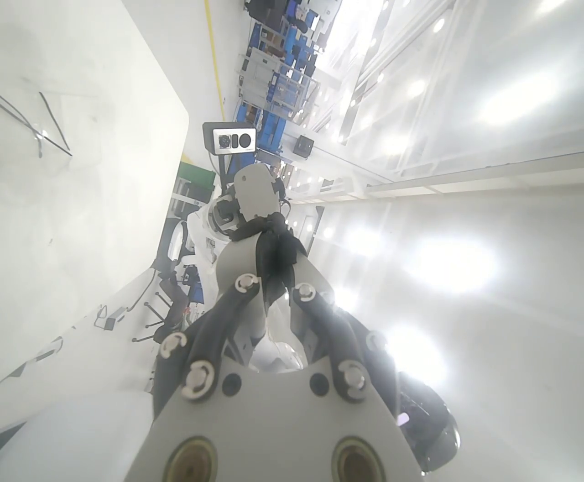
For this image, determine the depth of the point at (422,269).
Maybe 275.6 centimetres.
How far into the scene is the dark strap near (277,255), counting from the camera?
That's 13.8 centimetres.
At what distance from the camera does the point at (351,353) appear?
Roughly 7.0 centimetres.
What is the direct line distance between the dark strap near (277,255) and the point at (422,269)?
~326.8 centimetres
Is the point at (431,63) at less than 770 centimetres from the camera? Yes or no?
yes
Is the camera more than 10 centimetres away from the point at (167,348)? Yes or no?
no
